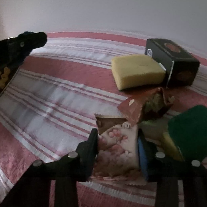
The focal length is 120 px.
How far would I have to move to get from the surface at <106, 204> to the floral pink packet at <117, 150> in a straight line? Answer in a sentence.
The floral pink packet at <117, 150> lies at a distance from the surface at <106, 204> of about 5.5 centimeters.
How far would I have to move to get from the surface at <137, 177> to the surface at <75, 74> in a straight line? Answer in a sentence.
The surface at <75, 74> lies at a distance from the surface at <137, 177> of about 17.8 centimeters.
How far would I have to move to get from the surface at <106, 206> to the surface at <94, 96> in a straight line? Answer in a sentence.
The surface at <94, 96> lies at a distance from the surface at <106, 206> of about 13.4 centimeters.
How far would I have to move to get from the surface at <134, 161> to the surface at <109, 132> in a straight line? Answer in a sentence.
The surface at <109, 132> lies at a distance from the surface at <134, 161> of about 3.5 centimeters.
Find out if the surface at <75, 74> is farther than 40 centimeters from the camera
No
